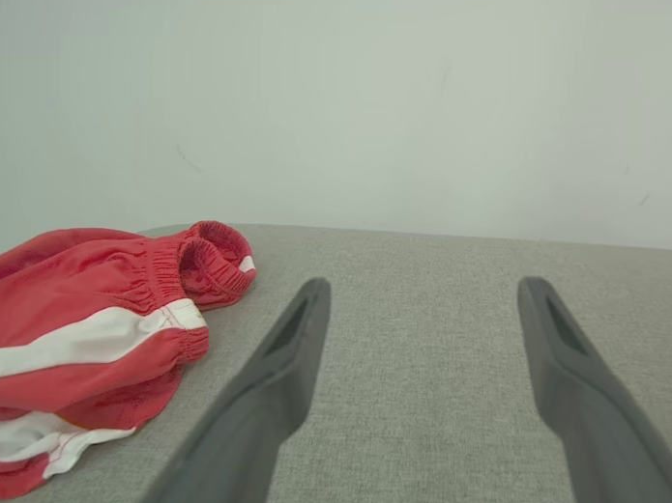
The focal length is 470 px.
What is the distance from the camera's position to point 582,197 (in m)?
0.556

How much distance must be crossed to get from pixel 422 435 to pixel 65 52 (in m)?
0.620

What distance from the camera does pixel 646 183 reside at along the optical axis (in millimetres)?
533

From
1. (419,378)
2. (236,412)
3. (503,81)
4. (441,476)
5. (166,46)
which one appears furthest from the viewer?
(166,46)

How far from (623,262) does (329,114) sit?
37.0 centimetres

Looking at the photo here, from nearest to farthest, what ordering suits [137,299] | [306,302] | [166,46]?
1. [306,302]
2. [137,299]
3. [166,46]

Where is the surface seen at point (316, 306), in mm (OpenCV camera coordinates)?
(-4, 12, 100)

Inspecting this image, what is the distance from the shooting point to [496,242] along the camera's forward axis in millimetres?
420

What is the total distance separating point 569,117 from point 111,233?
0.483 meters

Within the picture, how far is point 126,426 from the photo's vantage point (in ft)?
0.800

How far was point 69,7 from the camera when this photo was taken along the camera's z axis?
1.946 ft

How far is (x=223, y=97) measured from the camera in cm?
59.8

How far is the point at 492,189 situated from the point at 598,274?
243 millimetres

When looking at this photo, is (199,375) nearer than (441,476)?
No

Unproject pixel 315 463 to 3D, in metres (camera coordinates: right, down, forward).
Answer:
(-0.009, 0.100, 0.218)

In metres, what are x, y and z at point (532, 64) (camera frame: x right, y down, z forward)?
(0.220, -0.213, 0.511)

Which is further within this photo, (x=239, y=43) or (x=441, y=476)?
(x=239, y=43)

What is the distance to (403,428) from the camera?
9.03 inches

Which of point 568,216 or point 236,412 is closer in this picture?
point 236,412

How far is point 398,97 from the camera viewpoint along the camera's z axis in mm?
556

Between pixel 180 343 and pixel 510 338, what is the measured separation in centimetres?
19.2

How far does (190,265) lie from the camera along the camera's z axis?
33.8 centimetres

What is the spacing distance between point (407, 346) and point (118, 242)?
201 millimetres
